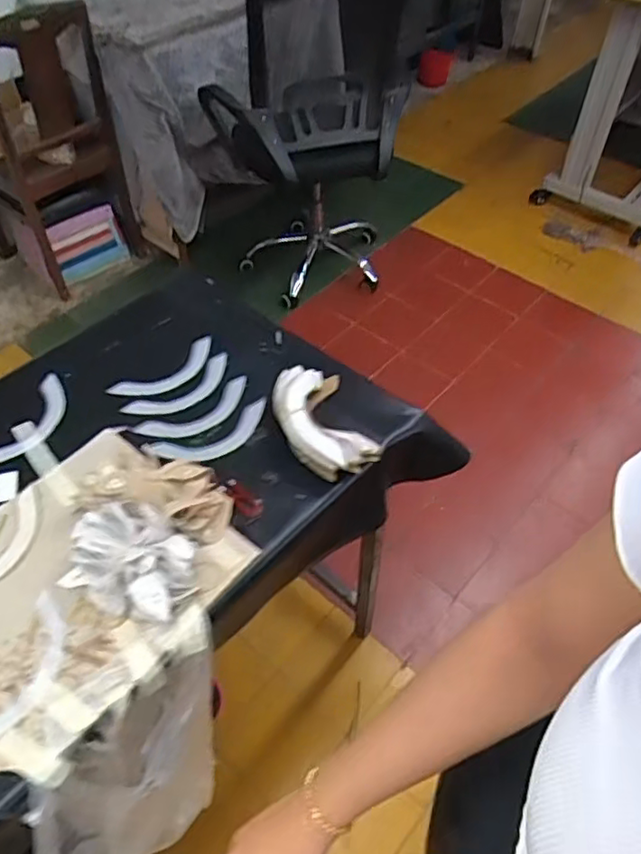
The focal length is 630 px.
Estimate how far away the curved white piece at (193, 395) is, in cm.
90.4
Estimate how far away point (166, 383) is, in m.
0.921
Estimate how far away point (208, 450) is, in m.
0.835
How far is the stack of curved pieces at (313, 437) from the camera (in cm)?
84.3
